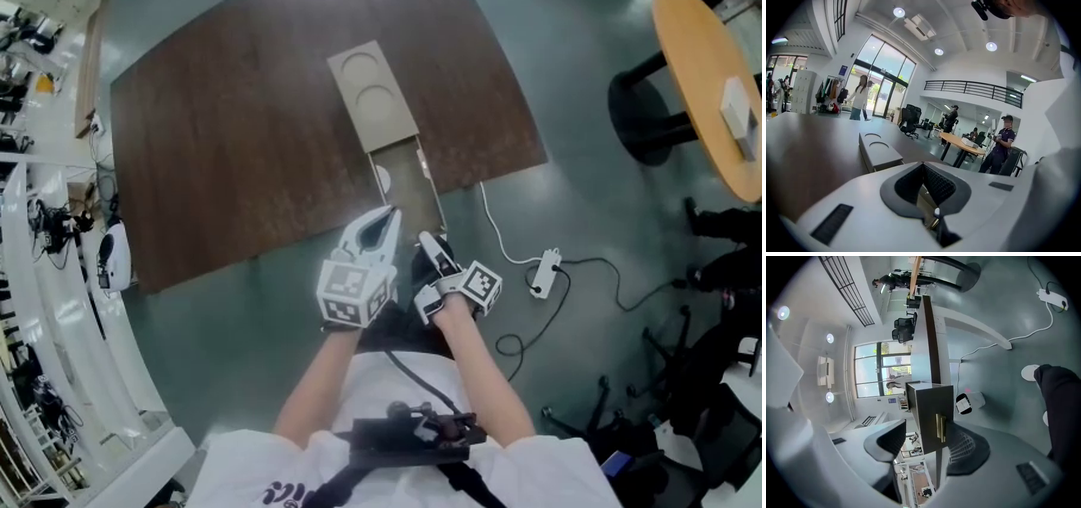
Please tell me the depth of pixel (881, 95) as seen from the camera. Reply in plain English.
About 12.9 ft.
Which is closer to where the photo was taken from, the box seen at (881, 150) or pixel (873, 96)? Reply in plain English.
Pretty sure it's the box seen at (881, 150).
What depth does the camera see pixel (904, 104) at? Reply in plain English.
Approximately 16.3 ft.
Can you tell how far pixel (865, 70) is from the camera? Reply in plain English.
The camera is 9.1 ft from pixel (865, 70).
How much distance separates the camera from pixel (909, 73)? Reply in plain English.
Somewhere near 14.9 ft.
